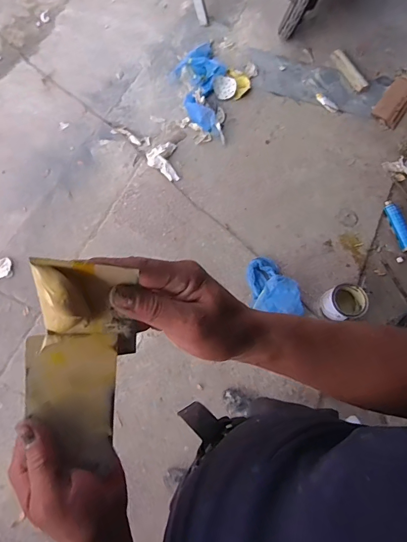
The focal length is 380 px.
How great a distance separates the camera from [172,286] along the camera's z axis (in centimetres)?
30.7

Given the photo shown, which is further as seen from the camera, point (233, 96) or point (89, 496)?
point (233, 96)

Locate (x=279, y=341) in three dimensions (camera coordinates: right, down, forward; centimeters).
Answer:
(7.2, 6.6, 35.3)

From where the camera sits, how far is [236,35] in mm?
2245

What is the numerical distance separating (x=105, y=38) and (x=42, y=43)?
0.405m

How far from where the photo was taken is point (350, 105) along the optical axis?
6.794ft

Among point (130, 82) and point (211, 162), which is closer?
point (211, 162)

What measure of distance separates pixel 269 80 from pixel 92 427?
2166mm

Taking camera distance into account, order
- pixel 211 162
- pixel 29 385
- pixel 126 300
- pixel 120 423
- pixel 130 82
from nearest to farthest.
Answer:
pixel 126 300, pixel 29 385, pixel 120 423, pixel 211 162, pixel 130 82

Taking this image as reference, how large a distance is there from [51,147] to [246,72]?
1.128 meters

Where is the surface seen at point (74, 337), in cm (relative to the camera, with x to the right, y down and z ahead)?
(-11.0, 5.7, 32.3)

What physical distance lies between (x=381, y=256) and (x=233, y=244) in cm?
70.1

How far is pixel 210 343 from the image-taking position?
31.0 centimetres

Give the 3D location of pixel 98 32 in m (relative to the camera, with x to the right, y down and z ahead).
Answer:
(-0.672, -1.531, 2.418)

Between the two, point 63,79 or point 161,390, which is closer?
point 161,390

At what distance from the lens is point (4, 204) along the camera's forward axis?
5.854 ft

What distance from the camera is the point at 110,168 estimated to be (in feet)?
6.080

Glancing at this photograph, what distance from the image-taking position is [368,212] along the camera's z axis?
1845mm

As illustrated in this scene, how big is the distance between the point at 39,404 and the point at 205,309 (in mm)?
162

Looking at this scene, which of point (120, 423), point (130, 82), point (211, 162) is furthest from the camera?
point (130, 82)

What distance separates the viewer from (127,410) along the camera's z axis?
1462mm

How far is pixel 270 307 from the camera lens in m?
1.521

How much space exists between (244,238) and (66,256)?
834 mm
